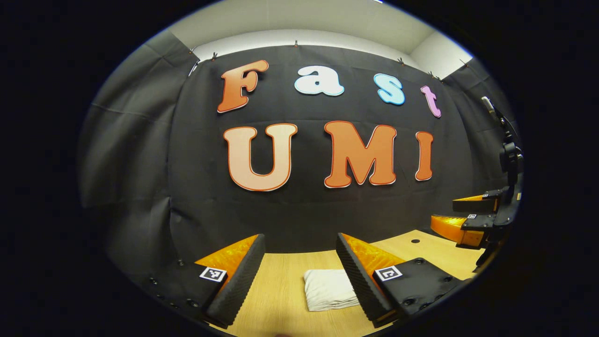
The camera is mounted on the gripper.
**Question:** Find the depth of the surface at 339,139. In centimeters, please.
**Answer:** ~65.3 centimeters

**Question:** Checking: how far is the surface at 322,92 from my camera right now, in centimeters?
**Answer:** ~66.4 centimeters

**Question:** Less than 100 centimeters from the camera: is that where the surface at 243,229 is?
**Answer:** yes

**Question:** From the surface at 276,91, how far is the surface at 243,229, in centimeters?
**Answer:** ~78.5 centimeters

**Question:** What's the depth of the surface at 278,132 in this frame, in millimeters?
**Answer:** ~652 millimeters

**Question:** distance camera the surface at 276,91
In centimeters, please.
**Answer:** ~66.0 centimeters

